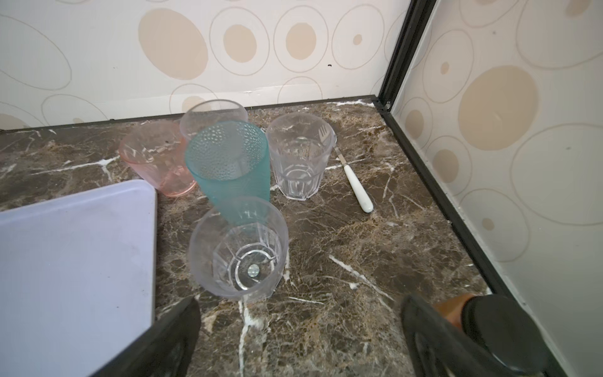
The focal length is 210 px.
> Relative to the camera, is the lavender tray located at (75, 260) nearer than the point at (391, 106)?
Yes.
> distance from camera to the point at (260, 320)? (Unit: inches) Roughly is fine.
9 in.
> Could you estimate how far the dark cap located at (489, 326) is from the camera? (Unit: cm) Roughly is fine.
14 cm.
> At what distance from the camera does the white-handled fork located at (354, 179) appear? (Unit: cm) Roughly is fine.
32 cm.
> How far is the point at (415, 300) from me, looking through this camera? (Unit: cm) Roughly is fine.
9 cm.
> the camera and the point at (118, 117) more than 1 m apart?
No.
